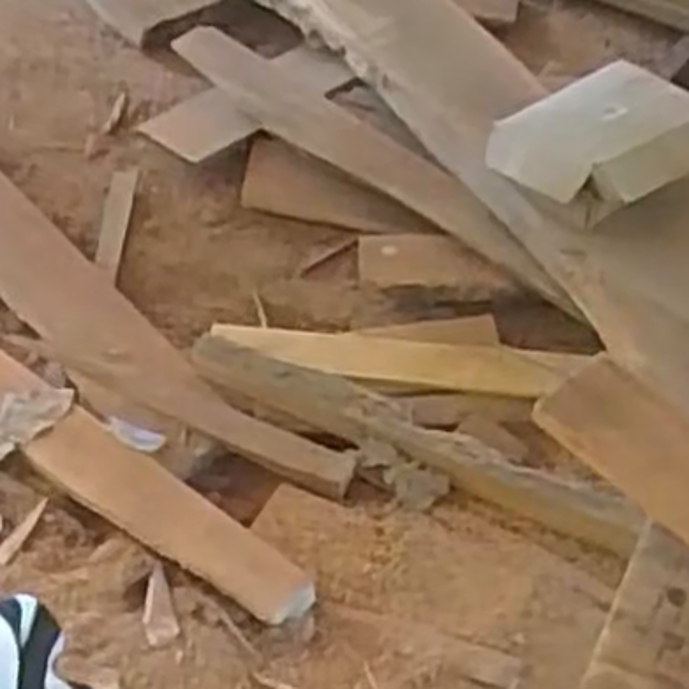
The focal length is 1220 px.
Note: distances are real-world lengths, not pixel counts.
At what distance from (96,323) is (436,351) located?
503mm

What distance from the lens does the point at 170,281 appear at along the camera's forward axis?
1893 mm

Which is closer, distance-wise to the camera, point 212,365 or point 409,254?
point 212,365

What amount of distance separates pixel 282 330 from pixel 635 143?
0.58 m

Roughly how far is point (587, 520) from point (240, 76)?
1.02 metres

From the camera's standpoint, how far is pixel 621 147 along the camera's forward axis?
177.4cm

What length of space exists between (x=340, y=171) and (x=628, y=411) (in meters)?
1.42

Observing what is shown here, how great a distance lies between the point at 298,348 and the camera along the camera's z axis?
1.79 meters

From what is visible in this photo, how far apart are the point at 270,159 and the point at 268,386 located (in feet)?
1.59

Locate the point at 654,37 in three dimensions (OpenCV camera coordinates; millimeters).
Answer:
(636, -628, 2499)

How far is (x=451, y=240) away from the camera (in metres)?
1.87

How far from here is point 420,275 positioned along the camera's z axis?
1864mm

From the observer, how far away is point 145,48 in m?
2.18

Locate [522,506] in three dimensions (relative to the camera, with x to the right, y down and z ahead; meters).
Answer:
(0.231, 0.211, 1.567)

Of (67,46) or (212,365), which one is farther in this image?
(67,46)

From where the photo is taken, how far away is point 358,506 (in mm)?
1596

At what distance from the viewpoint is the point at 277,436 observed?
5.330 feet

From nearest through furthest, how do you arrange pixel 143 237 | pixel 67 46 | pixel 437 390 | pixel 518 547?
pixel 518 547 < pixel 437 390 < pixel 143 237 < pixel 67 46

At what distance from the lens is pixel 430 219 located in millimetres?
1868

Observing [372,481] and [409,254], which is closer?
[372,481]

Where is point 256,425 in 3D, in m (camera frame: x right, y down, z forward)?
(-0.115, 0.107, 1.614)

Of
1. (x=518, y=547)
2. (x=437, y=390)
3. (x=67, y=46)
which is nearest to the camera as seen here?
(x=518, y=547)

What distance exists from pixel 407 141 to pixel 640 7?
770 mm
